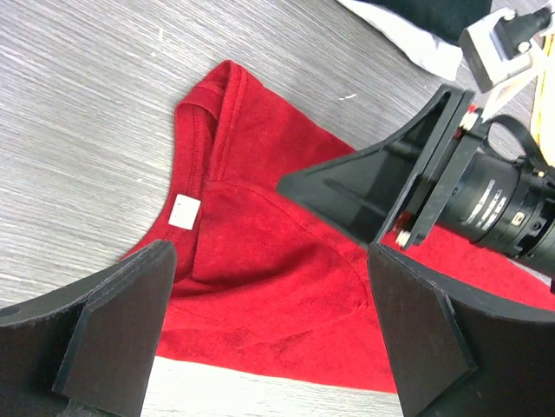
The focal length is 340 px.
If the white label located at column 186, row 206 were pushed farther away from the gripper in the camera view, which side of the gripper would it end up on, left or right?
left
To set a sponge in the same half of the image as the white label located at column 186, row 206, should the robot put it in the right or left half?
left
